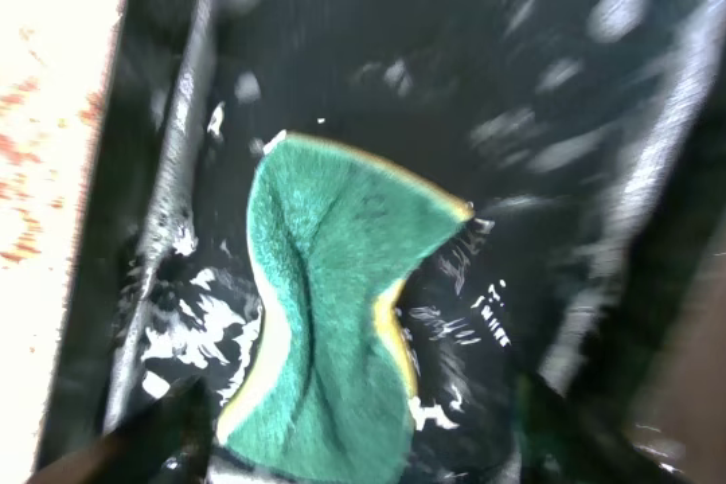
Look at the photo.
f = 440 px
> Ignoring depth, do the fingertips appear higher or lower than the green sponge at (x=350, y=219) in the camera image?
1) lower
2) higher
1
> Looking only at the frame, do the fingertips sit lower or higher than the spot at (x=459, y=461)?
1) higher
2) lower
1
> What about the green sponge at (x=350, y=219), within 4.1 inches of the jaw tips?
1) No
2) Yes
2
